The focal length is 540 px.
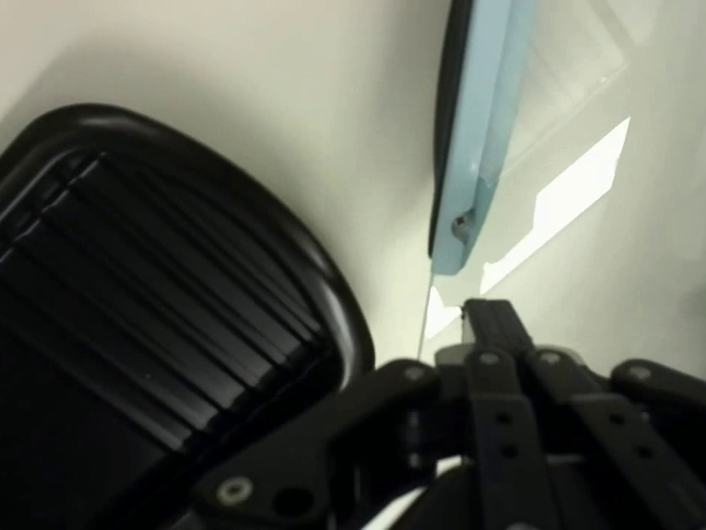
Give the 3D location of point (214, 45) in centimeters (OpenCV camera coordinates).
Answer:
(-5.0, -7.9, 19.8)

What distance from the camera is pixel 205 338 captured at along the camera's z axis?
0.787ft

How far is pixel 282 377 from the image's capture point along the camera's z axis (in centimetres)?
24.7

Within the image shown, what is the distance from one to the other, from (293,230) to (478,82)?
0.080 meters

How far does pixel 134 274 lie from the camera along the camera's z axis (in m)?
0.229

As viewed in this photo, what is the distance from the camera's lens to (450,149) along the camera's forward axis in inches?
6.49

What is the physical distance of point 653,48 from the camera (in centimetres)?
19.7

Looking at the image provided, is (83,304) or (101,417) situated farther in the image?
(101,417)

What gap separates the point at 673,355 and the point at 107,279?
25.8 centimetres

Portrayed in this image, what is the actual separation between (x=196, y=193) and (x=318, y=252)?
0.152 feet

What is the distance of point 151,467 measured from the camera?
0.878 feet

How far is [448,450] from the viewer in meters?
0.125

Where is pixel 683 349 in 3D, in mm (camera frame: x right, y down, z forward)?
(158, 40, 248)

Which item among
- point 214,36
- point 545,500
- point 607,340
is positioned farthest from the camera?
point 607,340

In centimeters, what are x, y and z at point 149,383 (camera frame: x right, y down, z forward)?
(-9.1, 5.3, 24.9)

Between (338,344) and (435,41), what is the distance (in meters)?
0.120

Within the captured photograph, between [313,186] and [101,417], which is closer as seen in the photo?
[313,186]

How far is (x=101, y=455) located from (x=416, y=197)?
193 mm

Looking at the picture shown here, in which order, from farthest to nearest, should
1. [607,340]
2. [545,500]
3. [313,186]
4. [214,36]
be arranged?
1. [607,340]
2. [313,186]
3. [214,36]
4. [545,500]

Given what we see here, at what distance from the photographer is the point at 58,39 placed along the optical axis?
0.649 ft

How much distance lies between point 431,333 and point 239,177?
0.112 m

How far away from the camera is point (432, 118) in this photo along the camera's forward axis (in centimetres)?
20.8

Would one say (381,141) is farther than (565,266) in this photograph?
No
